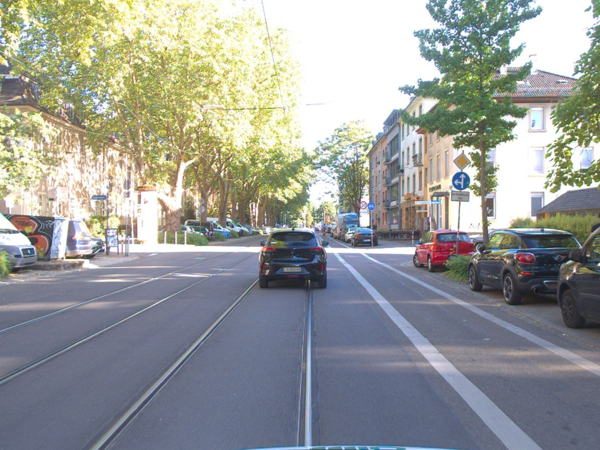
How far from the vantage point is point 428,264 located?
2182 centimetres

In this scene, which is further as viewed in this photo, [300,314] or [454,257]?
[454,257]

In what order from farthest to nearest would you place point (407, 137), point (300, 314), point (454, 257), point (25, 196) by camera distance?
point (407, 137) > point (25, 196) > point (454, 257) > point (300, 314)

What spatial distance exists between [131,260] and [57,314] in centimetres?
1916

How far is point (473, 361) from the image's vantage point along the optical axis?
7.13 meters

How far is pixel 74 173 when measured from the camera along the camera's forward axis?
58656 mm

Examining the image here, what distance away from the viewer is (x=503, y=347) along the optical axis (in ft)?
26.3

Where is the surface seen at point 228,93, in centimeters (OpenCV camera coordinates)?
(-498, -877, 4262)

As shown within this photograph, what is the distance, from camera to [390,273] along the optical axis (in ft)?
68.5

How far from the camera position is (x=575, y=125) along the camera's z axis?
63.2ft

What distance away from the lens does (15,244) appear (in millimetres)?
19718

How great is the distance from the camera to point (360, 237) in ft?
154

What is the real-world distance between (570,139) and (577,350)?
1356 centimetres

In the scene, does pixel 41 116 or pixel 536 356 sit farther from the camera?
pixel 41 116

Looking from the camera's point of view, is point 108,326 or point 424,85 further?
point 424,85

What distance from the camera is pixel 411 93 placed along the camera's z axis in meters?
19.2

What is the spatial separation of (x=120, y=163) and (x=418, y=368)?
71.8m

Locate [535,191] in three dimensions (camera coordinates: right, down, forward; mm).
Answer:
(16212, -2233, 41062)

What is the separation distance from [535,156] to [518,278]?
105 feet

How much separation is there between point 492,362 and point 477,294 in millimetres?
7850

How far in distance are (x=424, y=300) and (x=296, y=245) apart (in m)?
3.24

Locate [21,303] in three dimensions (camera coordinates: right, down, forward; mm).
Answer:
(-5973, 1606, 13264)

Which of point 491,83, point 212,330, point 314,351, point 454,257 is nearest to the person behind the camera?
point 314,351
